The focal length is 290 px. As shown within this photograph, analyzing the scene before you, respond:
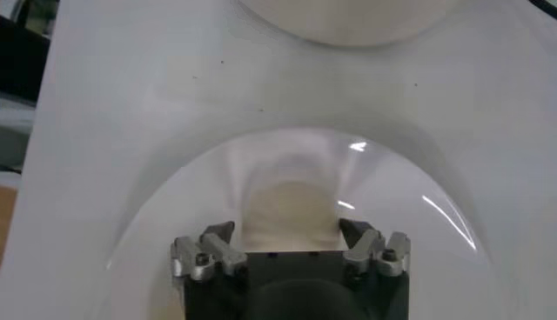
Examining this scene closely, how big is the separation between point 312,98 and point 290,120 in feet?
0.10

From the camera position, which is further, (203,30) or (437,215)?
(203,30)

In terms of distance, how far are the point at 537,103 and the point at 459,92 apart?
0.08m

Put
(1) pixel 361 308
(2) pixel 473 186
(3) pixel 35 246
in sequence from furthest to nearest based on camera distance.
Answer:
(2) pixel 473 186
(3) pixel 35 246
(1) pixel 361 308

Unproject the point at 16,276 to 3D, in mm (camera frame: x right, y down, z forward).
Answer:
(-216, 91, 232)

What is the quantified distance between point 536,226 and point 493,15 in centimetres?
21.5

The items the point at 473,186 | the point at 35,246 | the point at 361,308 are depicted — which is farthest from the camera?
the point at 473,186

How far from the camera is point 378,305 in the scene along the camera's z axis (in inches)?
5.15

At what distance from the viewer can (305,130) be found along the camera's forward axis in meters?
0.23

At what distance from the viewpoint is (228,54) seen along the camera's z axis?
271mm

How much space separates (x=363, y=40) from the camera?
0.27 metres

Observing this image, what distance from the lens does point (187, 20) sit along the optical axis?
27.4cm

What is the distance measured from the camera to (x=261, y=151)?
0.24m

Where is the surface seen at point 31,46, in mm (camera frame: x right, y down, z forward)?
(-567, -270, 647)

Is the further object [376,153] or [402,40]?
[402,40]

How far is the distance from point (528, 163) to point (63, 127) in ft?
1.42

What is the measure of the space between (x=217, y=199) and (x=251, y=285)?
0.11 meters

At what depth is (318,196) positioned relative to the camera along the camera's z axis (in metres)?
0.24

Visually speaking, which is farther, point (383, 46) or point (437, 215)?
point (383, 46)

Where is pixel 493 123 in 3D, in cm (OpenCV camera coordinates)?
(20.7, -4.0, 27.6)

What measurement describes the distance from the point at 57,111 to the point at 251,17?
197mm

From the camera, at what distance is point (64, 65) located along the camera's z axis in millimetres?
260

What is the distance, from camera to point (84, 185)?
24.6 cm
